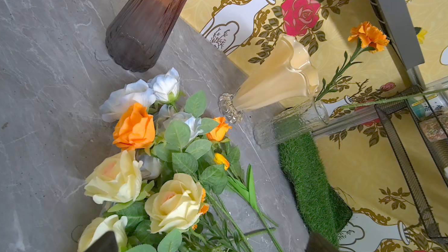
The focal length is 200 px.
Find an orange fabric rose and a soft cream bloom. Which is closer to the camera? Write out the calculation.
Orange fabric rose: pixel (372, 38), depth ≈ 43.2 cm
Soft cream bloom: pixel (114, 181), depth ≈ 24.4 cm
Depths: 24.4 < 43.2
Closer: soft cream bloom
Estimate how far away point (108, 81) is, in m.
0.372
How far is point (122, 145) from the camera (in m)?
0.298
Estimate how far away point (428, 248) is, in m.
0.598
